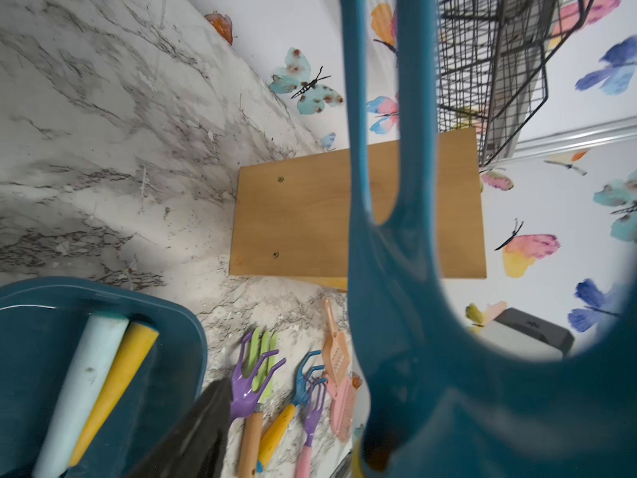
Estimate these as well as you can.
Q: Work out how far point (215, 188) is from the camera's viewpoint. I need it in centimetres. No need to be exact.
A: roughly 35 cm
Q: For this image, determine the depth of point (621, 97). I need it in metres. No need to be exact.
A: roughly 0.52 m
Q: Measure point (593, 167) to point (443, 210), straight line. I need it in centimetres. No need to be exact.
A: roughly 59 cm
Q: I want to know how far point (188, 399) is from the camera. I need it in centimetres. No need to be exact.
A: roughly 23 cm
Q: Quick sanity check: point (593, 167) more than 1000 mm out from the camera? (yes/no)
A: no
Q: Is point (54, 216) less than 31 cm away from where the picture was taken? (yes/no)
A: yes
